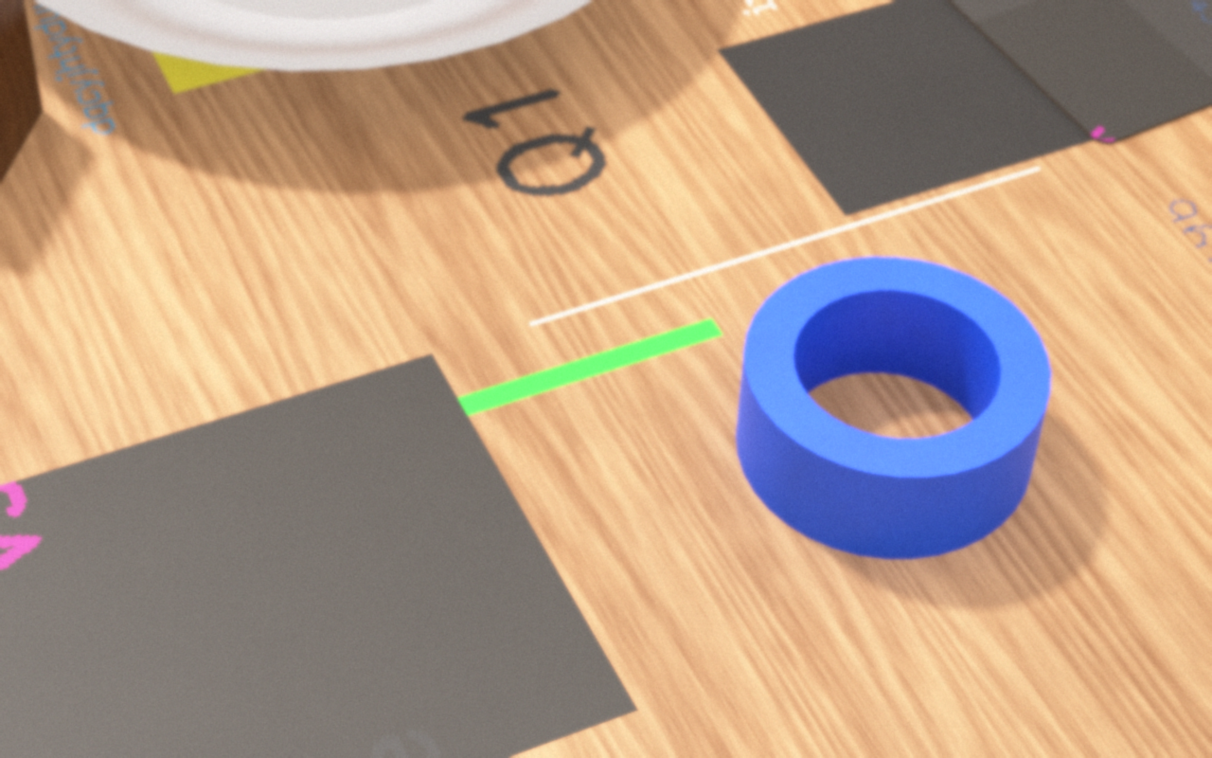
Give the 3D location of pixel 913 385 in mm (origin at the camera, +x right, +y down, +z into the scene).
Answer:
(50, 1, 405)

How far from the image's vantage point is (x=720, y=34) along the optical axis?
1.531 ft

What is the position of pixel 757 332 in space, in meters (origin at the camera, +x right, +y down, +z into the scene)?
(0.023, -0.007, 0.385)

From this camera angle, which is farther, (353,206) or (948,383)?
(353,206)

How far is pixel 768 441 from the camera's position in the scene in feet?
1.23

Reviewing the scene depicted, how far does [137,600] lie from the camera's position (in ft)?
1.21

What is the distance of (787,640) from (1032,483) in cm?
5.2

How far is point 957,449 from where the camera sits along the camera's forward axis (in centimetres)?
36.9

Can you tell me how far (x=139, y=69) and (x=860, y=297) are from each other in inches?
5.79

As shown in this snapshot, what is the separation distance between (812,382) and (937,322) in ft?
0.07

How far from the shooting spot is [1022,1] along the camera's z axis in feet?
1.56

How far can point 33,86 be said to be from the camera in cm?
43.9

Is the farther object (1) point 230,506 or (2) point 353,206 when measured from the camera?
(2) point 353,206

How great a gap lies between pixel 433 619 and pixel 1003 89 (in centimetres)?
16.1

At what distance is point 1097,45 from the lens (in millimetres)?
466

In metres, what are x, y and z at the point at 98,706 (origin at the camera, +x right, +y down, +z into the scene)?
(-0.073, 0.047, 0.356)

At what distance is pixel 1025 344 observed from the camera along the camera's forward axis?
1.263 feet

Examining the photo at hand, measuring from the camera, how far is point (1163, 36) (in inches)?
18.45

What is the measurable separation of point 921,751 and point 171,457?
0.13 metres

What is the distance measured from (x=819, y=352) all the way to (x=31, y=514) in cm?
12.6

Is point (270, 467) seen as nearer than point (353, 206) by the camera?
Yes
